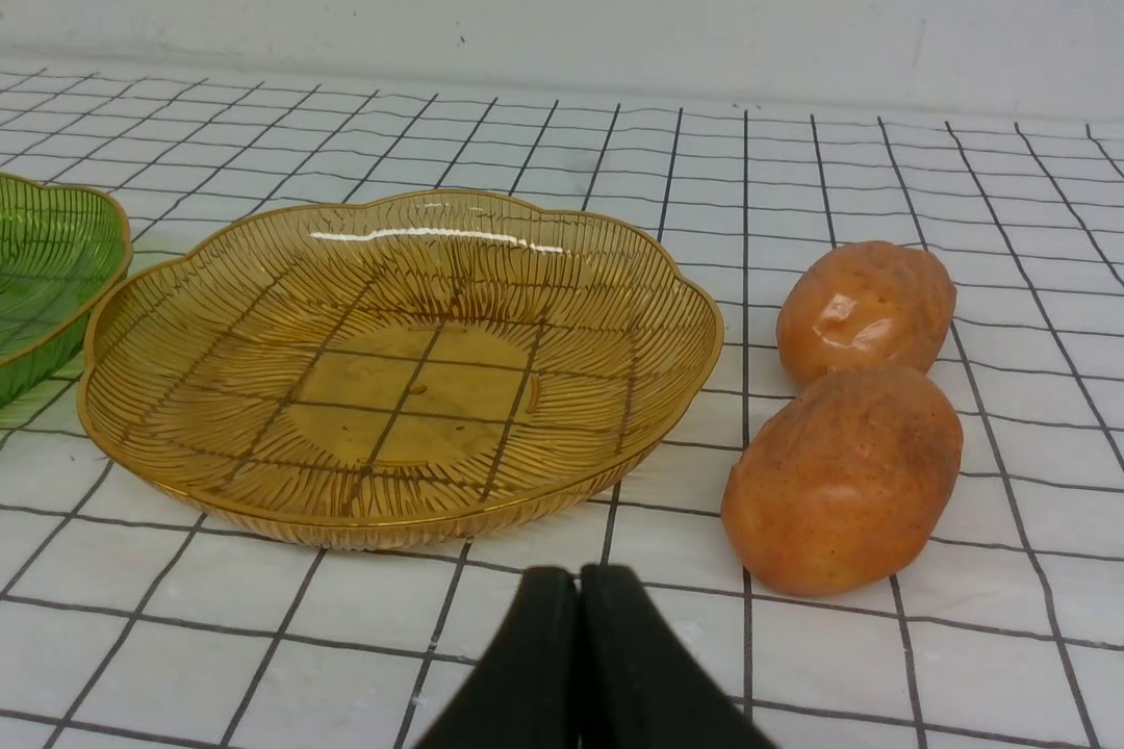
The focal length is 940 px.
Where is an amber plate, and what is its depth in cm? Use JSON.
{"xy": [405, 365], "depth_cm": 43.3}
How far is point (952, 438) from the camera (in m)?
0.313
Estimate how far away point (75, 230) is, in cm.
49.3
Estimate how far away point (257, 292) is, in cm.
46.5
